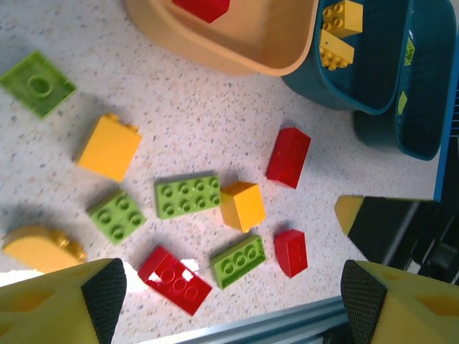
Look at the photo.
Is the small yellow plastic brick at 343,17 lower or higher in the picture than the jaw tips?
Higher.
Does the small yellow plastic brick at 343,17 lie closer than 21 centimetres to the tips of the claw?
No.
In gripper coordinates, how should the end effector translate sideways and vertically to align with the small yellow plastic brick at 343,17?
12.8 centimetres right and 8.7 centimetres up.
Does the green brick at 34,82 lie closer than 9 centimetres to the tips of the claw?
No.
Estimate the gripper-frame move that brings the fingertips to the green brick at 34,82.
12.8 centimetres left, 4.4 centimetres up and 11.3 centimetres forward.
